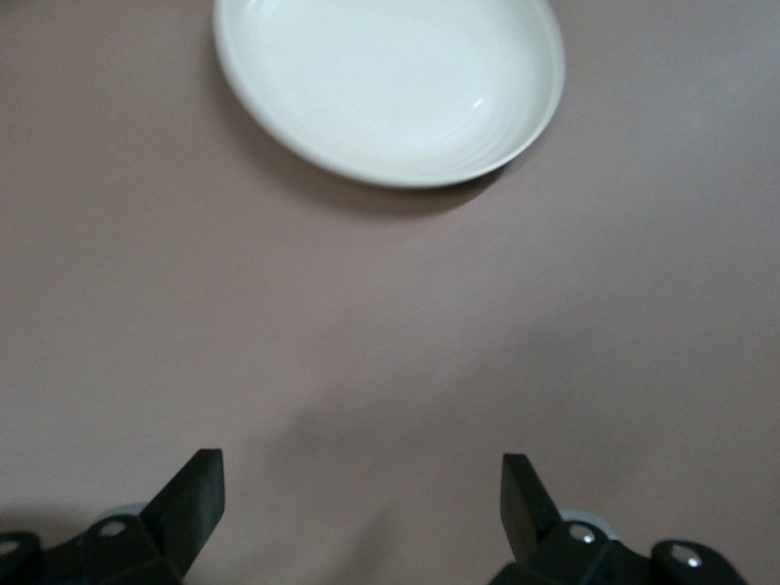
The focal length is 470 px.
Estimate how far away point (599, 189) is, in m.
0.300
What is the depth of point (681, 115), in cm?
33.4
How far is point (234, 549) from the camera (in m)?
0.206
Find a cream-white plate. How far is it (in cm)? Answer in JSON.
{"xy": [391, 92], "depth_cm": 28.7}
